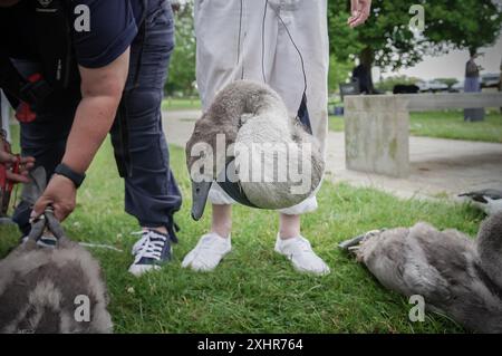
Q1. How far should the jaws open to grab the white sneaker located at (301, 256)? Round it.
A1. Best guess: 0.1 metres.

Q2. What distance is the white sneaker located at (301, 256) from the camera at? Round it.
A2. 2.6 metres from the camera.

